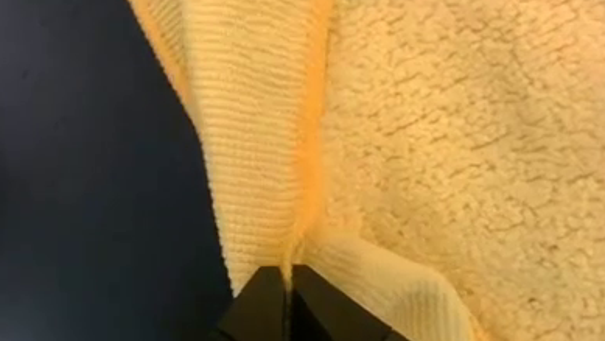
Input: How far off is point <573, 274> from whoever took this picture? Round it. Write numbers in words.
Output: Twelve centimetres.
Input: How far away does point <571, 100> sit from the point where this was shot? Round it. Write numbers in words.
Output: Twelve centimetres.
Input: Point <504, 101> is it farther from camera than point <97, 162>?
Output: No.
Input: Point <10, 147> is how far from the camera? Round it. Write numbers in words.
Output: Seventeen centimetres.
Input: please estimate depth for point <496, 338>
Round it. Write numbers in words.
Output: Twelve centimetres.
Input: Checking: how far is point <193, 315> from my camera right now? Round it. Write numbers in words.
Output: Fifteen centimetres.
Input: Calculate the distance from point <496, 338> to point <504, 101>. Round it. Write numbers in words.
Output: Six centimetres.
